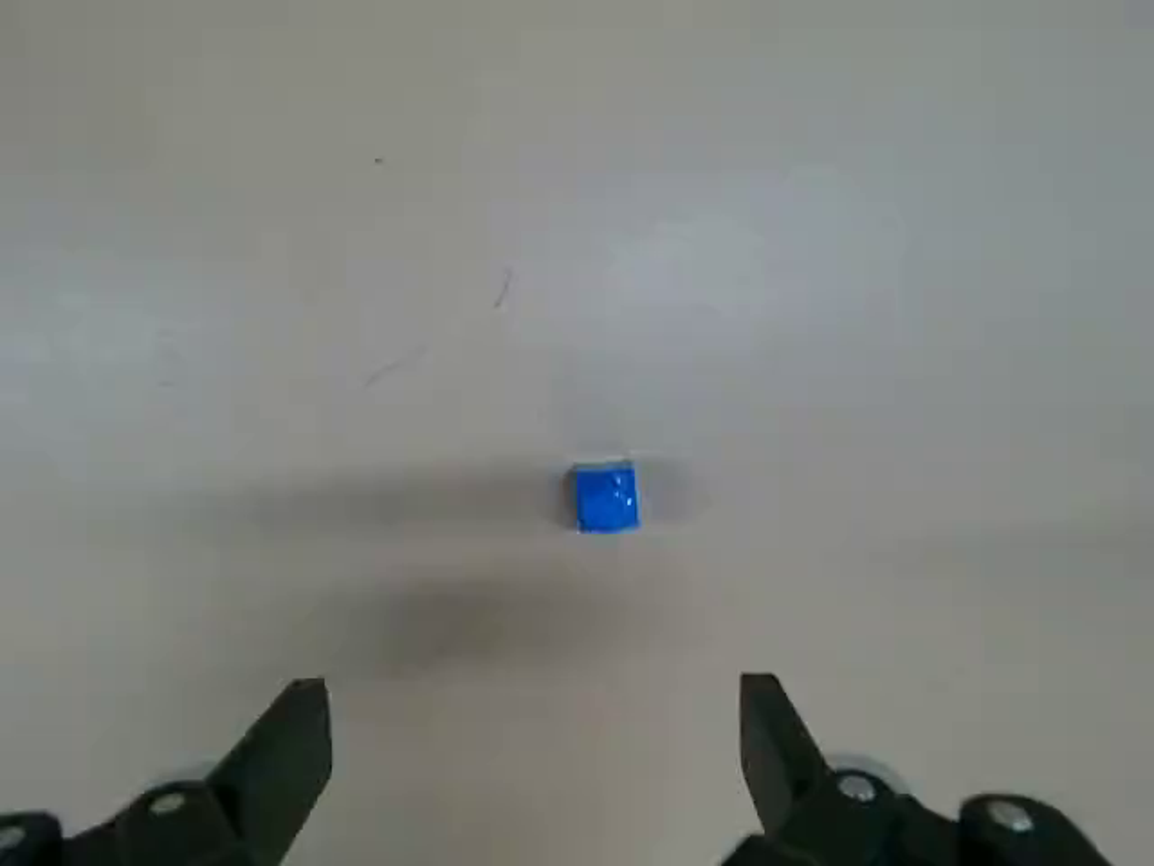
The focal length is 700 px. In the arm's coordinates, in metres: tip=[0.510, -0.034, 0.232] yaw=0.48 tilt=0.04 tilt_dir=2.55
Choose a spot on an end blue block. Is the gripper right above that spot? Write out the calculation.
End blue block: at (606, 486)
Going straight down, the gripper lands at: (574, 504)
Offset right in the picture ~ 0.018 m
Offset up in the picture ~ 0.013 m
Picture right, in the arm's axes = (cos(yaw), sin(yaw)) = (cos(0.48), sin(0.48)) = (0.887, 0.462)
Picture up, in the arm's axes = (-sin(yaw), cos(yaw)) = (-0.462, 0.887)
Move = offset right * picture right + offset up * picture up = 0.018 * (0.887, 0.462) + 0.013 * (-0.462, 0.887) = (0.010, 0.020) m
Goal = tip + move = (0.510, -0.034) + (0.010, 0.020) = (0.520, -0.014) m
Distance to move = sqrt(0.010**2 + 0.020**2) = 0.022 m
Lined up (within 0.02 m)? 0.022 >= 0.02, so no
